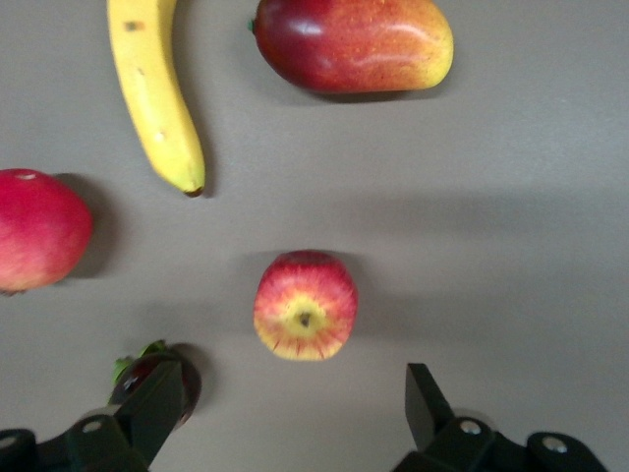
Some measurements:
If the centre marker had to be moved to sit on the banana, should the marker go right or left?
left
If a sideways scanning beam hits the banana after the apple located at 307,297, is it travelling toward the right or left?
left
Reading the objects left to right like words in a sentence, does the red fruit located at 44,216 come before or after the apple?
before
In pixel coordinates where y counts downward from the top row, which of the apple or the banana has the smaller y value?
the banana
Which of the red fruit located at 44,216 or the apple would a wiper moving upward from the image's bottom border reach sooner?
the apple
